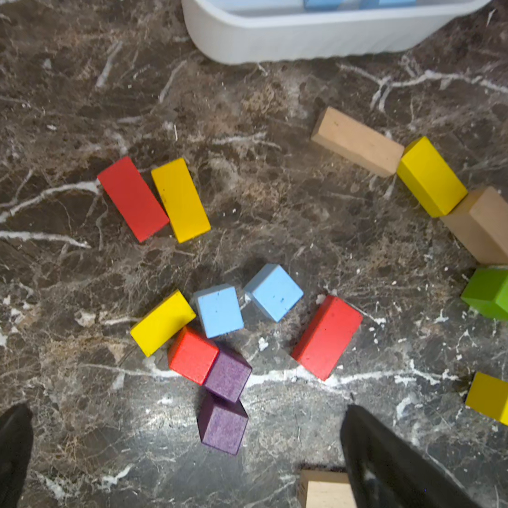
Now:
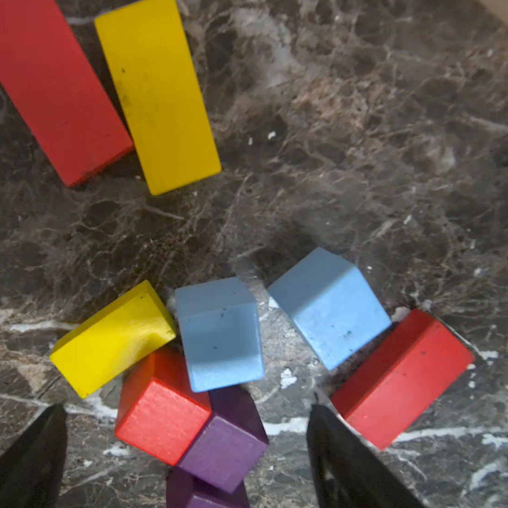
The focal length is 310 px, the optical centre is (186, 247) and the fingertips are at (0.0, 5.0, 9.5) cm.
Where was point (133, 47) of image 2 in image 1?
[167, 179]
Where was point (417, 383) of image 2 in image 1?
[334, 335]
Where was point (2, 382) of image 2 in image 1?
[99, 356]
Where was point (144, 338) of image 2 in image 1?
[179, 318]
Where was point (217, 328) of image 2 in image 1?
[217, 301]
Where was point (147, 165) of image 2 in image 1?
[176, 229]
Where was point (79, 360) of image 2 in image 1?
[145, 333]
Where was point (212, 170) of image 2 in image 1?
[206, 229]
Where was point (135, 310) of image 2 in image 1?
[173, 302]
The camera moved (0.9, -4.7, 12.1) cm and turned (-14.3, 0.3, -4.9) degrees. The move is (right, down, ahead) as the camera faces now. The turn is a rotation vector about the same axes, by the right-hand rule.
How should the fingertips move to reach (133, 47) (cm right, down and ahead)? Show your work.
In image 1: (167, 179)
Lens distortion: small, but non-square pixels can throw off triangulation
Depth by eye ≈ 10.6 cm
Right of the camera ≈ -1.8 cm
Down from the camera ≈ -6.4 cm
From the fingertips = (right, down, depth) − fingertips = (-1.8, -6.4, 10.6) − (0.0, 5.0, 9.5) = (-1.8, -11.4, 1.1) cm
Between the fingers? no
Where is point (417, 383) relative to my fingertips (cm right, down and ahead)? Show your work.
In image 1: (334, 335)
Lens distortion: small
Without the rotation = (334, 335) rotated by (14.3, -0.3, 4.9) degrees = (321, 267)
Shift in y = 267 − 383 = -116 px
Pixels from centre = 267 − 247 = 20 px
Depth = (focal length × move down − pixels from centre × move ahead) ÷ shift = (310 × (-4.7) − 20 × 12.1) ÷ (-116) = (-1457 − 242) ÷ (-116) = -1699 ÷ (-116) = 14.6 cm
Right of the camera ≈ 10.9 cm
Down from the camera ≈ 6.1 cm
From the fingertips = (right, down, depth) − fingertips = (10.9, 6.1, 14.6) − (0.0, 5.0, 9.5) = (10.9, 1.1, 5.1) cm
Between the fingers? no
